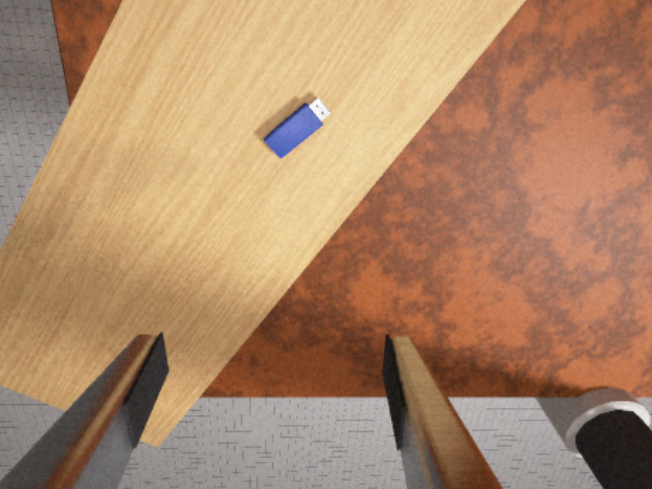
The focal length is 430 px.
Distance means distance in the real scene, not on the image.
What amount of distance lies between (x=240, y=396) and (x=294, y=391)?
5.4 cm

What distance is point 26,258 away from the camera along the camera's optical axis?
1.150 feet

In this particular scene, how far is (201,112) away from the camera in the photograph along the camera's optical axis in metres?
0.306

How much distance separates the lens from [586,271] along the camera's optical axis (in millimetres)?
399

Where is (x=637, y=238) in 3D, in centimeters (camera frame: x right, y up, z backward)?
(27.1, 0.5, -38.6)

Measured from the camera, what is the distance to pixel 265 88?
30.1 cm

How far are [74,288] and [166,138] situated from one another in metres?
0.160

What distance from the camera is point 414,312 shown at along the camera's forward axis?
1.335 ft

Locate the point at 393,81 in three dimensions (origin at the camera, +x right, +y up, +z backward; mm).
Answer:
(48, 116, -306)

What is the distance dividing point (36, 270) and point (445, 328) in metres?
0.363

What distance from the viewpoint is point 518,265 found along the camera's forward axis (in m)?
0.390

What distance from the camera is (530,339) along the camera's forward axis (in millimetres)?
433

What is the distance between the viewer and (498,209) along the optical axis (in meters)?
0.362

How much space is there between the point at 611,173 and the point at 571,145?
0.046 m
